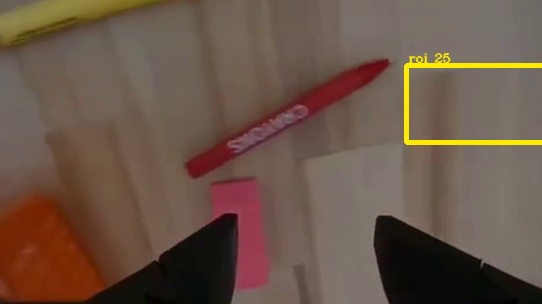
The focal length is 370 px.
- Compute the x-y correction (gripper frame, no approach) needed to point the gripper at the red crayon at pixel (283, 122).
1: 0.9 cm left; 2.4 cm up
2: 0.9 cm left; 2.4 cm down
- 1
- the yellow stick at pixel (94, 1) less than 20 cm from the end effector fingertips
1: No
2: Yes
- 2
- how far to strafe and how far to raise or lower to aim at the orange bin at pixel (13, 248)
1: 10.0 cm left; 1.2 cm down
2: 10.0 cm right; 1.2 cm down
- 1
